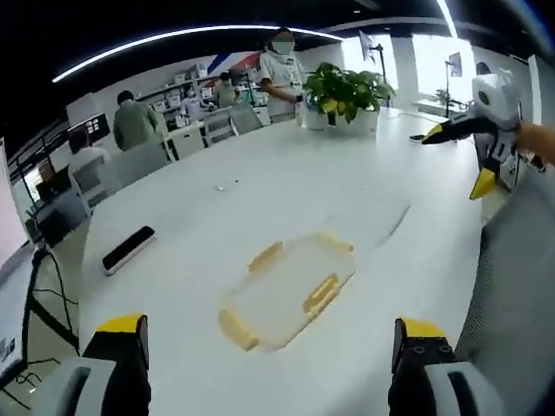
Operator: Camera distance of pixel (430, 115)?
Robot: 133.7 cm
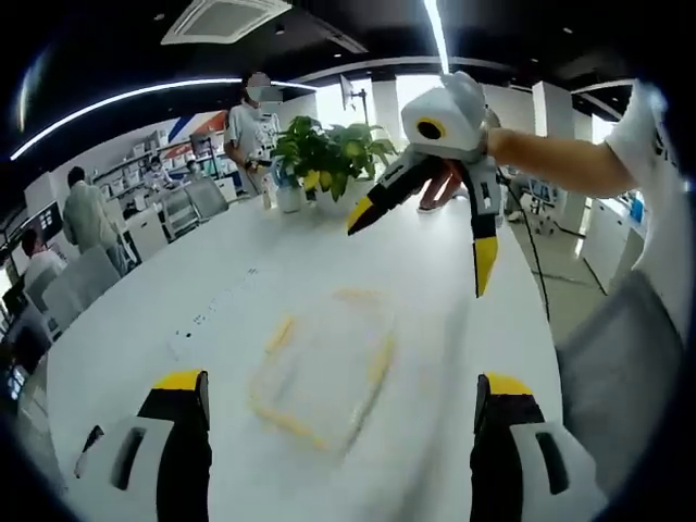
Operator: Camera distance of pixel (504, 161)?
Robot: 19.9 cm
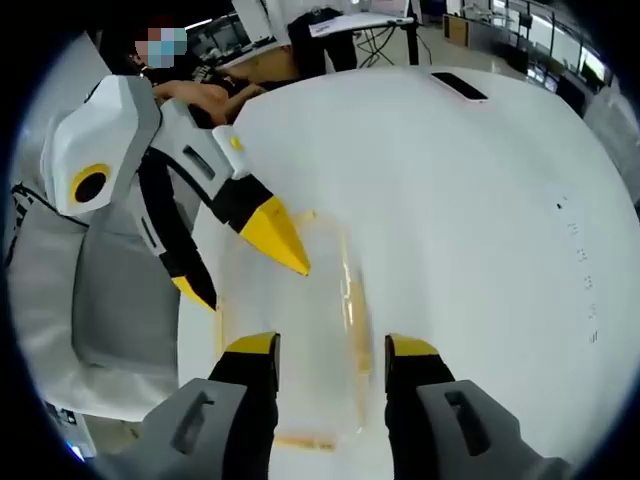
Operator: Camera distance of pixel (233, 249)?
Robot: 26.4 cm
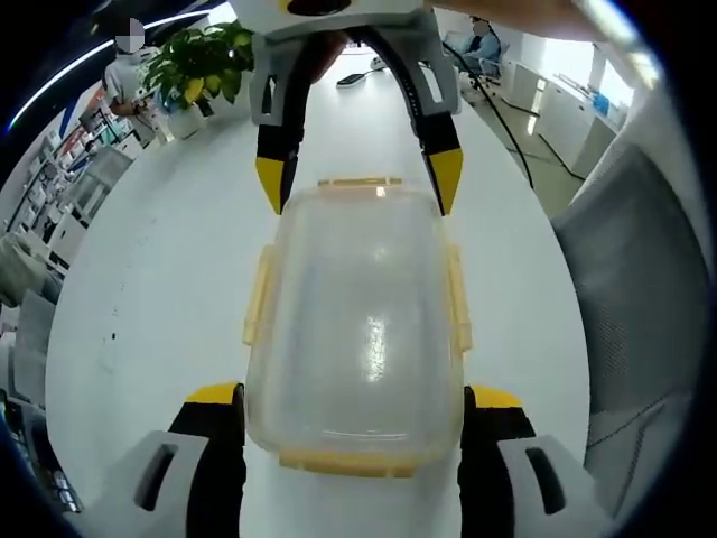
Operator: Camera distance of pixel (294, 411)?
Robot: 11.8 cm
